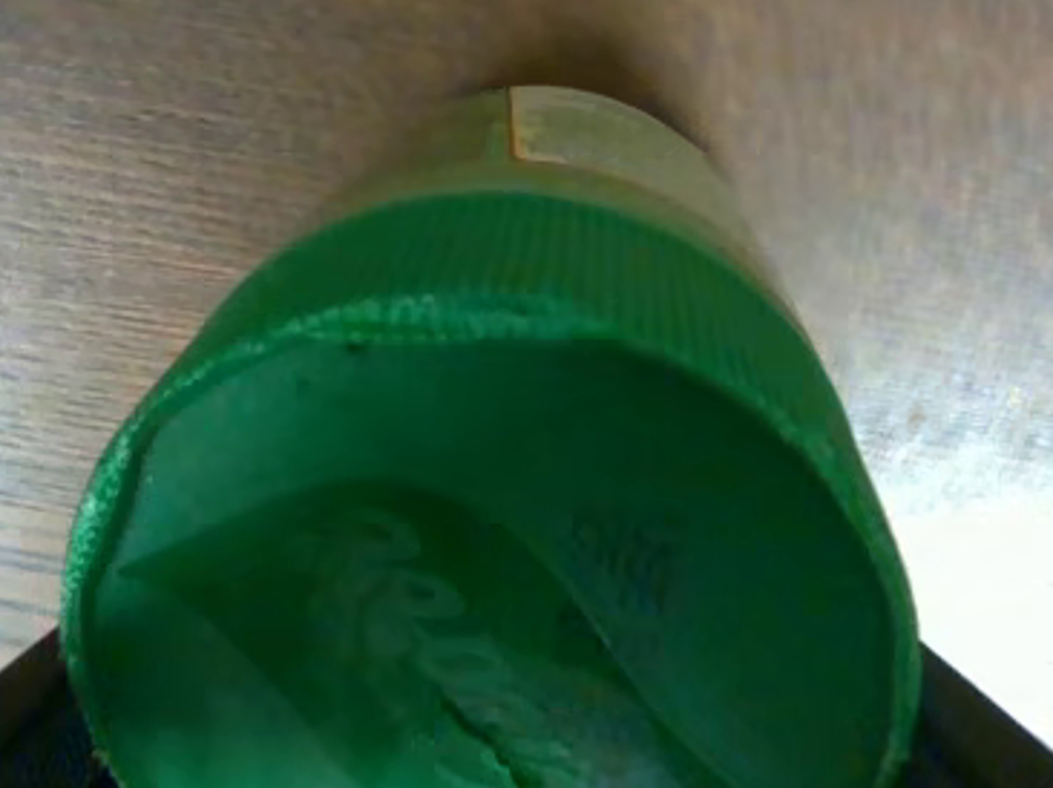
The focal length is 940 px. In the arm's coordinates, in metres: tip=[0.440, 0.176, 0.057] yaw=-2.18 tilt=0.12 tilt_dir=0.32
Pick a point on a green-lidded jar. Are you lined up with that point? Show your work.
Green-lidded jar: at (490, 588)
Going straight down, the gripper lands at: (470, 644)
Gap right in the image ≈ 0.003 m
Gap up in the image ≈ 0.019 m
Image right, in the arm's axes = (cos(yaw), sin(yaw)) = (cos(-2.18), sin(-2.18)) = (-0.572, -0.820)
Image up, in the arm's axes = (-sin(yaw), cos(yaw)) = (0.820, -0.572)
Move = gap right * image right + gap up * image up = 0.003 * (-0.572, -0.820) + 0.019 * (0.820, -0.572) = (0.014, -0.013) m
New position = tip + move = (0.440, 0.176) + (0.014, -0.013) = (0.454, 0.163) m
Length of the move = sqrt(0.014^2 + (-0.013)^2) = 0.019 m
Lined up (within 0.02 m)? 0.019 < 0.02, so yes
